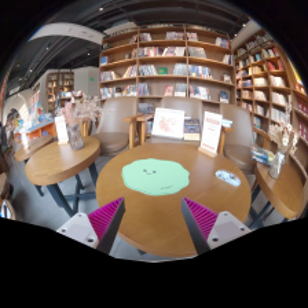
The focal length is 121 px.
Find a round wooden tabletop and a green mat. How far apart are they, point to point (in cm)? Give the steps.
Round wooden tabletop: at (158, 206), depth ≈ 30.4 cm
Green mat: at (154, 175), depth ≈ 43.6 cm
Gap across the image ≈ 6.6 cm
Depth gap = 43.6 - 30.4 = 13.2 cm
Total distance = √(gap across the image² + depth gap²) = √(6.6² + 13.2²) = 14.8 cm
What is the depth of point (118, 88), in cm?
210.1
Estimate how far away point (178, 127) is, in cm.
111.8
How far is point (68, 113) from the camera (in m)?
0.49
